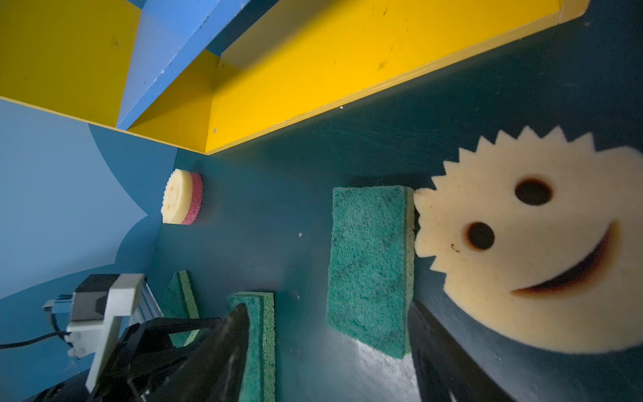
Query: To get my fingers lined up with the toothed smiley sponge located at (540, 243), which way and how far do I move sideways (inches)? Format: JSON Count right as positive.
Result: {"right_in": 4.2}
Query: Tool tip moves 0.41 in along its heading. Still short of the toothed smiley sponge located at (540, 243) afterwards? Format: JSON
Result: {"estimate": true}
